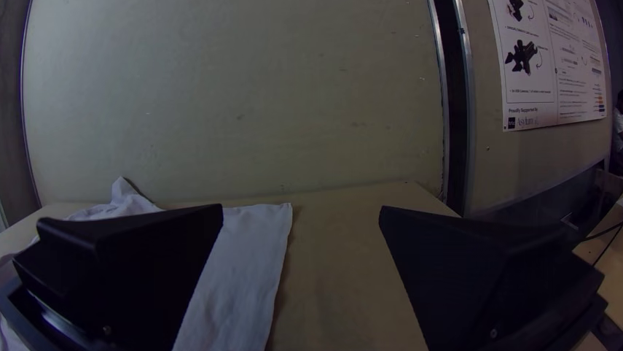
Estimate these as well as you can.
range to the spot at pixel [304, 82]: 522 millimetres.
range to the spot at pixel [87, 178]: 559 millimetres.
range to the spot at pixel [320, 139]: 557 millimetres.
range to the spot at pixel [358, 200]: 496 millimetres.
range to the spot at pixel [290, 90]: 525 millimetres.
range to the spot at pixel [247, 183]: 577 millimetres.
